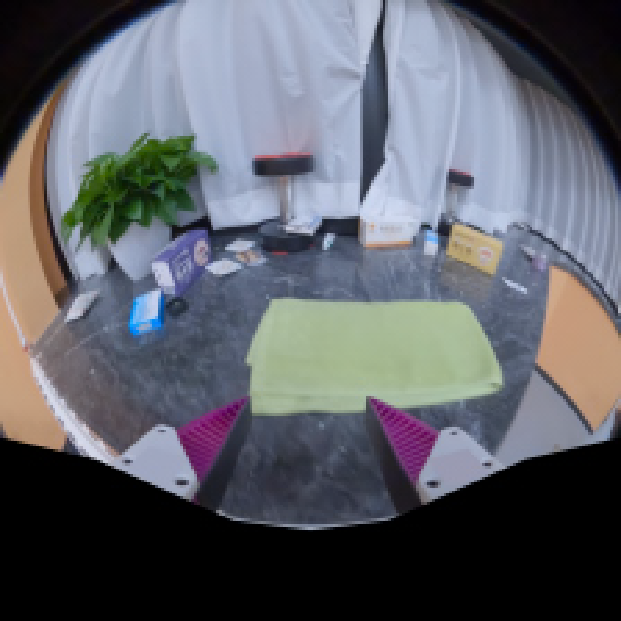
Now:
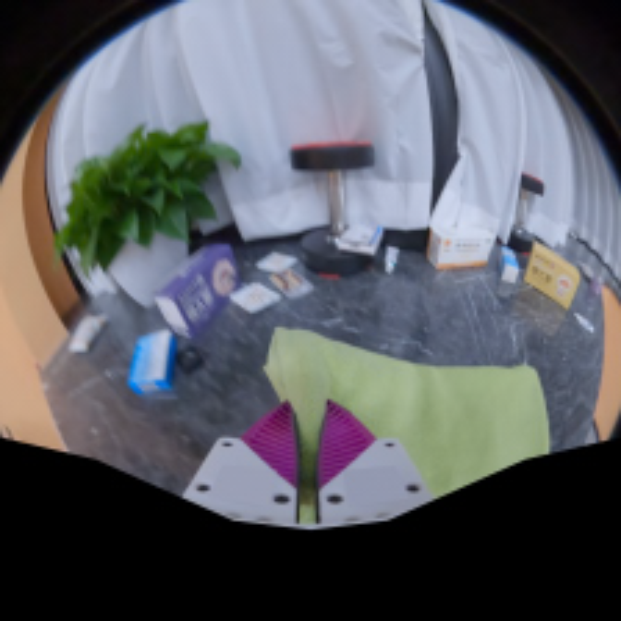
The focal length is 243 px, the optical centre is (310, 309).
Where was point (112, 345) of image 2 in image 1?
[106, 309]
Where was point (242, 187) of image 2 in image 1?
[215, 187]
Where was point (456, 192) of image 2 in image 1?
[381, 188]
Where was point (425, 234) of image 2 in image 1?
[356, 221]
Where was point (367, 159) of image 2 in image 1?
[308, 166]
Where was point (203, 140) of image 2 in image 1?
[190, 149]
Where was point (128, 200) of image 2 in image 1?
[136, 191]
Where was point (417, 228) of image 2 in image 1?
[348, 217]
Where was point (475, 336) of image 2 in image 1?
[390, 286]
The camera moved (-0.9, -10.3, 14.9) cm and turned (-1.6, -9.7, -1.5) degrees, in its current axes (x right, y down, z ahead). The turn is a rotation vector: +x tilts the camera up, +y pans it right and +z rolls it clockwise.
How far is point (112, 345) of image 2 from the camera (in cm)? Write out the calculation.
Match in image 1: (106, 309)
Lens distortion: too large to triangulate
Depth by eye ≈ 39.2 cm
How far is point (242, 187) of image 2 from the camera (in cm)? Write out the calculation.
Match in image 1: (215, 187)
Lens distortion: too large to triangulate
Depth by eye ≈ 47.9 cm
